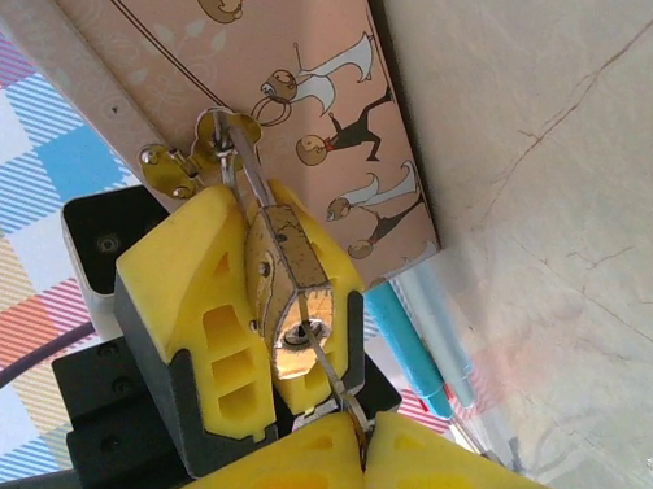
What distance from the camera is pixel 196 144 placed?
0.144m

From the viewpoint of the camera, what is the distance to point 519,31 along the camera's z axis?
0.092 m

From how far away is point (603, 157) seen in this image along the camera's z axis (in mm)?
85

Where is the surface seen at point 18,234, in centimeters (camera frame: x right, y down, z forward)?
(-41.1, -1.4, 70.0)

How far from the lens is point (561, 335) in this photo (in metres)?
0.143

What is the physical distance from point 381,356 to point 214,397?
24.04 inches

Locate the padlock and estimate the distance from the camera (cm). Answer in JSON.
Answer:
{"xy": [284, 278], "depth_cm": 10.7}

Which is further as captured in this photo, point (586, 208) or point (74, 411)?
point (74, 411)

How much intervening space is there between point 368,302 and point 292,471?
1.467 ft

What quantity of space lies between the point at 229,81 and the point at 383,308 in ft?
1.297

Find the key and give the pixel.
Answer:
[331,372]

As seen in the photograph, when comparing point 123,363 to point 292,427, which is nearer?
point 292,427

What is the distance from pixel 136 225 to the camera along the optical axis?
0.204 meters

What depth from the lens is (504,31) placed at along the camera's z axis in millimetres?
97

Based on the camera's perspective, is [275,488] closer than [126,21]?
Yes

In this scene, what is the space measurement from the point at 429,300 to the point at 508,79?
0.862ft

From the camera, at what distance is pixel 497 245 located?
6.28 inches

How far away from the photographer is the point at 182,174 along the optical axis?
5.80 inches

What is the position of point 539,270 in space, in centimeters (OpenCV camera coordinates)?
(5.8, 0.7, 13.7)
